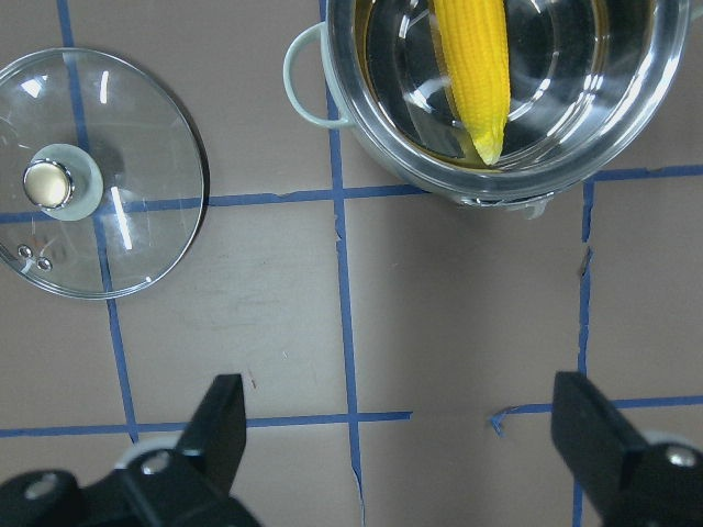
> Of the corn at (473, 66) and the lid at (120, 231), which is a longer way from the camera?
The lid
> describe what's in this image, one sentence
A wrist-camera view of a brown surface marked with a grid of blue tape, with a yellow ear of corn in a metal pot at the top, a clear glass lid at the left, and two black gripper fingers at the bottom.
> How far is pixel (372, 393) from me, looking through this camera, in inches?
21.4in
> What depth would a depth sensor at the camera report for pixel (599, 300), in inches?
20.4in
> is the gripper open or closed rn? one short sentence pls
The gripper is open.
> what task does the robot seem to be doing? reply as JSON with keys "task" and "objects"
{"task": "probably putting corn in or taking it out of a pot, or handling the pot's lid; a single frame doesn't show which", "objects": ["corn", "pot", "lid"]}
